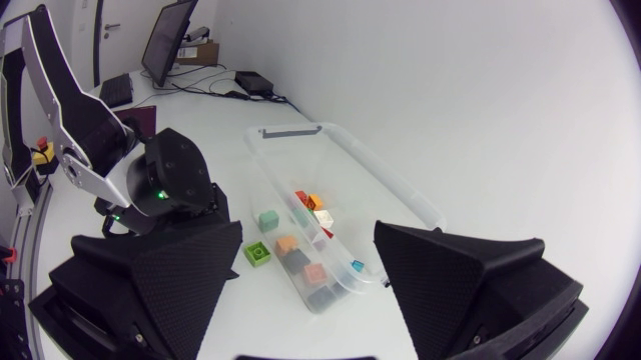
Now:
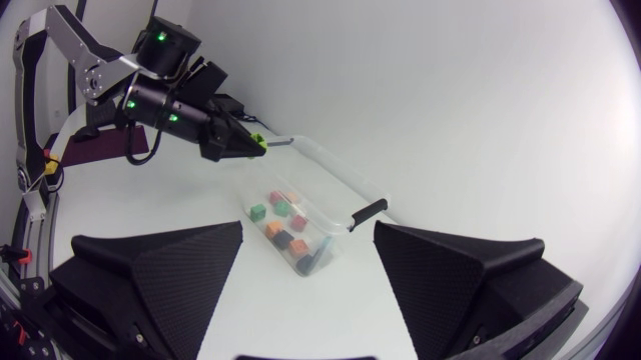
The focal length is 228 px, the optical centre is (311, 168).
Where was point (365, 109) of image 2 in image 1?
[413, 94]
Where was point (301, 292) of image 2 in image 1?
[312, 333]
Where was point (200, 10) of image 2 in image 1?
out of view
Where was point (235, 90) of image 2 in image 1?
[265, 68]
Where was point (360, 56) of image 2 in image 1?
[407, 29]
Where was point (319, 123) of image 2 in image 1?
[357, 108]
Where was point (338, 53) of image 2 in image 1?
[380, 26]
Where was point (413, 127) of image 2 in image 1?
[472, 121]
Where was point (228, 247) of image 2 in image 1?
on the gripper
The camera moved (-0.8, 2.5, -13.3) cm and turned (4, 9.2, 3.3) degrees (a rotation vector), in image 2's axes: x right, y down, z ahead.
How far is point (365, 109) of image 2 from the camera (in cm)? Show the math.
In image 1: (413, 94)
Lens distortion: too large to triangulate
Depth by eye ≈ 70.3 cm
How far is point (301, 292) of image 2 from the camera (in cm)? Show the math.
In image 1: (312, 333)
Lens distortion: too large to triangulate
Depth by eye ≈ 38.0 cm
